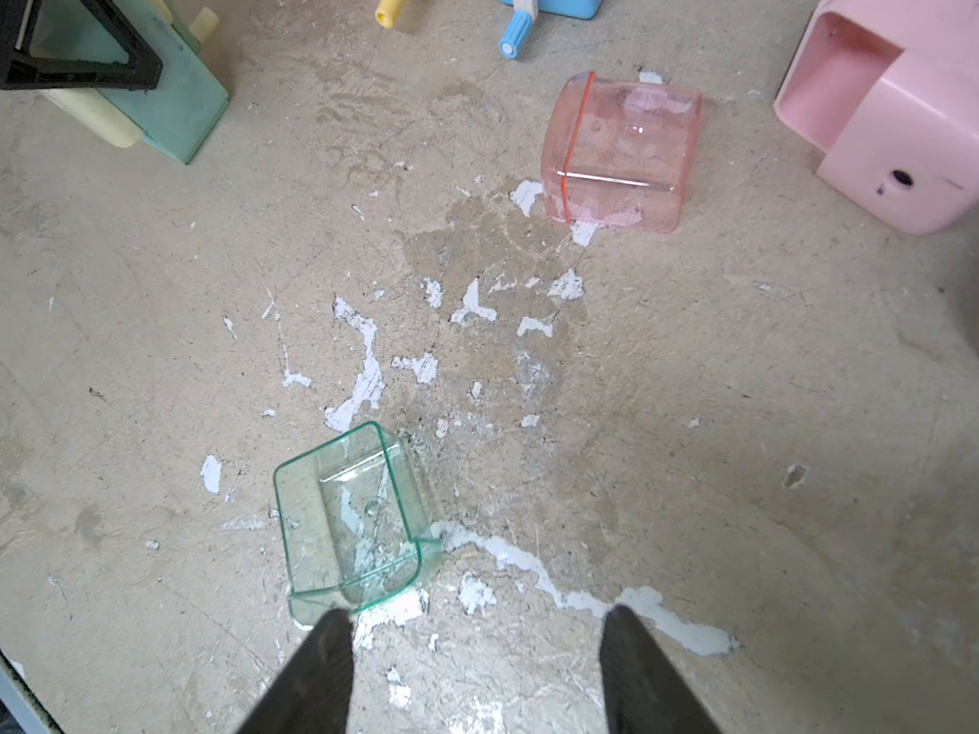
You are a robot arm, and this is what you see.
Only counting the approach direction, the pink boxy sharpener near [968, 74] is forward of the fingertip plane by 110 mm.
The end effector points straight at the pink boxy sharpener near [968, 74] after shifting 150 mm right and 90 mm up.
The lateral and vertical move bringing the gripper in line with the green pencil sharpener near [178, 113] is 169 mm left and 72 mm up.
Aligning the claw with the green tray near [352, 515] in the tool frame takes 55 mm left and 74 mm down.
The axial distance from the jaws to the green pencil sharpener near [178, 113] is 247 mm.
